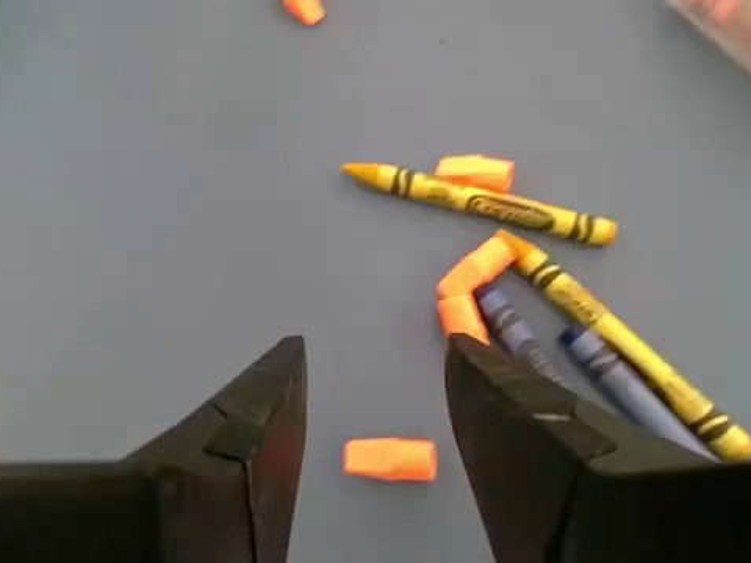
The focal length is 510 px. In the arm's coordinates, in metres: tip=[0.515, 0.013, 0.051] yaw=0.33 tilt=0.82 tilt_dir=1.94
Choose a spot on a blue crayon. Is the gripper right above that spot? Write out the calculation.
Blue crayon: at (617, 380)
Spot straight below the gripper: (368, 411)
Offset right in the picture ~ 0.073 m
Offset up in the picture ~ 0.008 m
Picture right, in the arm's axes = (cos(yaw), sin(yaw)) = (cos(0.33), sin(0.33)) = (0.946, 0.324)
Picture up, in the arm's axes = (-sin(yaw), cos(yaw)) = (-0.324, 0.946)
Move = offset right * picture right + offset up * picture up = 0.073 * (0.946, 0.324) + 0.008 * (-0.324, 0.946) = (0.066, 0.031) m
Target = tip + move = (0.515, 0.013) + (0.066, 0.031) = (0.581, 0.044) m
Length of the move = sqrt(0.066**2 + 0.031**2) = 0.073 m
Lined up (within 0.02 m)? 0.073 >= 0.02, so no
